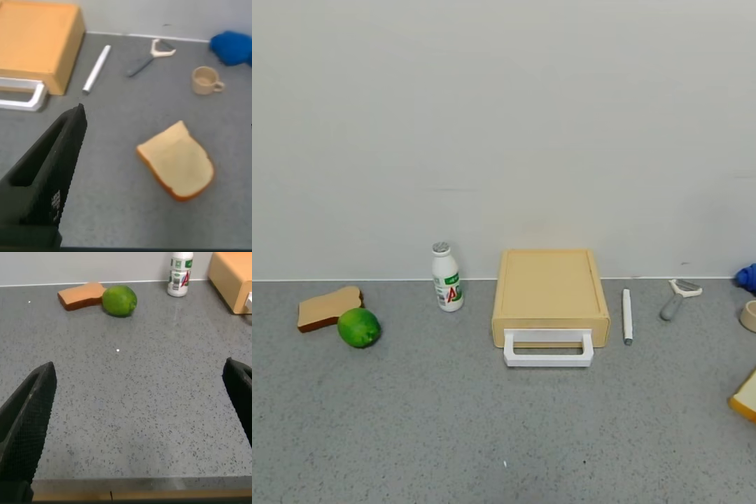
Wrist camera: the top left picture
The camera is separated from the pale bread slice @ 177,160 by 42.8 centimetres.
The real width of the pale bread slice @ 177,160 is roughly 10.5 centimetres.
